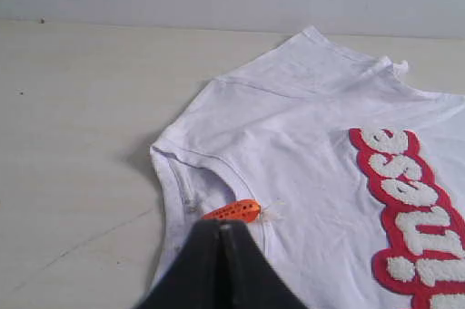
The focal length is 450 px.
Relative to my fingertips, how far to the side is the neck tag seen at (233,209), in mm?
11 to the right
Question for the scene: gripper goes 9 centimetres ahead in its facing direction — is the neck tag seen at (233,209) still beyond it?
Yes
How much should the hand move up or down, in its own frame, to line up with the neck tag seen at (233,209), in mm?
104 down
